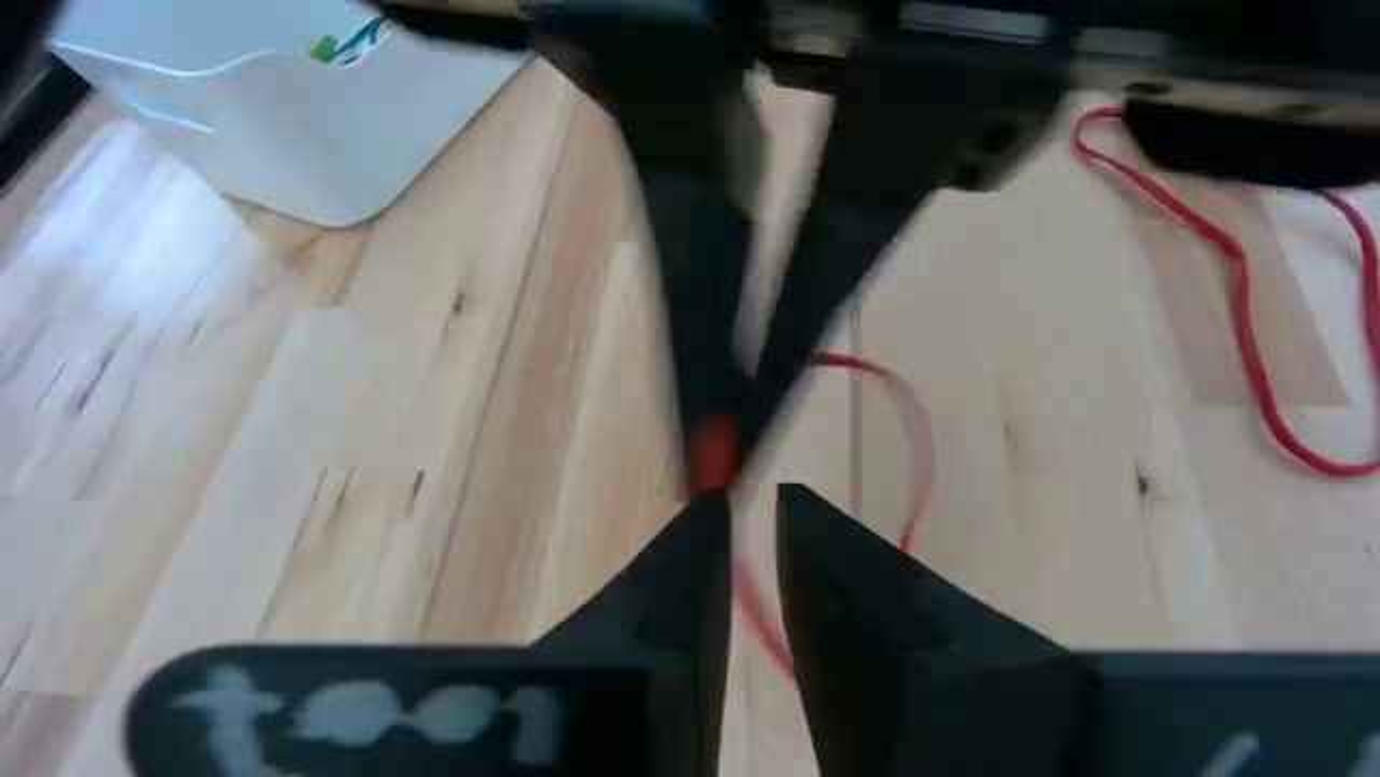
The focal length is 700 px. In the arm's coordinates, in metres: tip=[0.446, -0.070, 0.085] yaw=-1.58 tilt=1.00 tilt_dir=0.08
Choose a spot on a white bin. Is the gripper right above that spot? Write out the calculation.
White bin: at (309, 137)
Spot straight below the gripper: (784, 670)
Error right in the image ≈ -0.167 m
Error up in the image ≈ 0.193 m
Image right, in the arm's axes = (cos(yaw), sin(yaw)) = (cos(-1.58), sin(-1.58)) = (-0.009, -1.000)
Image up, in the arm's axes = (-sin(yaw), cos(yaw)) = (1.000, -0.009)
Move = error right × image right + error up × image up = -0.167 × (-0.009, -1.000) + 0.193 × (1.000, -0.009) = (0.195, 0.165) m
New position = tip + move = (0.446, -0.070) + (0.195, 0.165) = (0.641, 0.095) m
Distance to move = √(0.195² + 0.165²) = 0.255 m
Lined up (within 0.02 m)? 0.255 ≥ 0.02, so no
